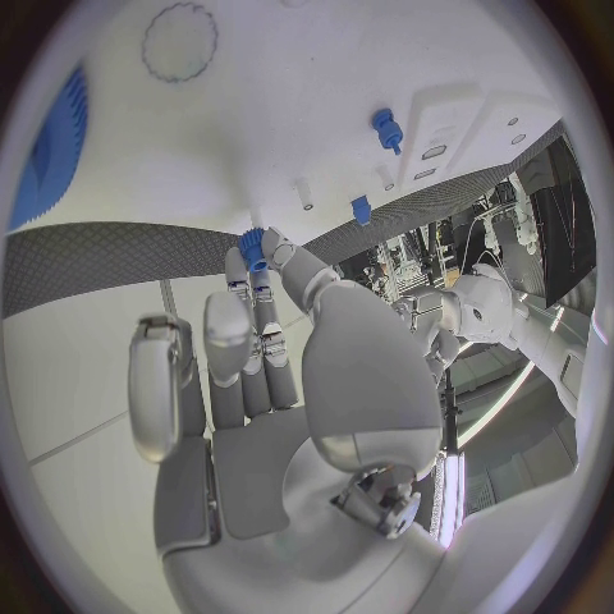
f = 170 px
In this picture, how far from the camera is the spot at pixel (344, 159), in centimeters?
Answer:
About 10.9 cm.
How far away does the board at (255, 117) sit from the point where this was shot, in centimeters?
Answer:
Around 5.9 cm.
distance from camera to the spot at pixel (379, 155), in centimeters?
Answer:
About 11.0 cm.
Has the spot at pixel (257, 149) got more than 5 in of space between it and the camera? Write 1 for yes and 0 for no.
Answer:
0
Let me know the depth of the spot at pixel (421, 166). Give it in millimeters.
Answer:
Approximately 124 mm.
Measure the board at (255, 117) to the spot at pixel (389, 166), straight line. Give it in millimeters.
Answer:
About 127 mm, straight-line.
